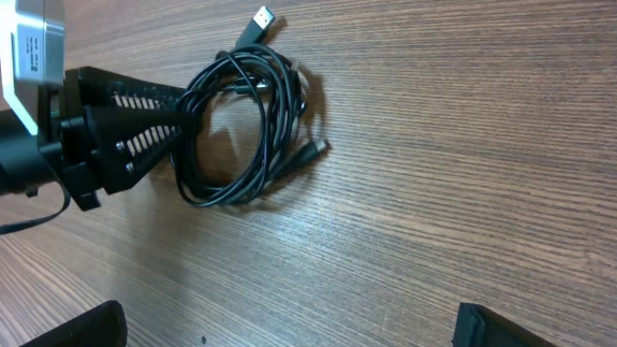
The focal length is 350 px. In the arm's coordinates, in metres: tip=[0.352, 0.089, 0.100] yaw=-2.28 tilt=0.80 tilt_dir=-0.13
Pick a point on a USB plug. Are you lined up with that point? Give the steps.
USB plug: at (252, 35)
Where the gripper would land if it went straight down: (395, 295)
Gap right in the image ~ -0.098 m
Gap up in the image ~ 0.190 m
Image right, in the arm's axes = (cos(yaw), sin(yaw)) = (cos(-2.28), sin(-2.28)) = (-0.651, -0.759)
Image up, in the arm's axes = (-sin(yaw), cos(yaw)) = (0.759, -0.651)
Move = gap right * image right + gap up * image up = -0.098 * (-0.651, -0.759) + 0.190 * (0.759, -0.651) = (0.208, -0.049) m
New position = tip + move = (0.352, 0.089) + (0.208, -0.049) = (0.560, 0.040) m
Length of the move = sqrt(0.208**2 + (-0.049)**2) = 0.214 m
Lined up (within 0.02 m)? 0.214 >= 0.02, so no
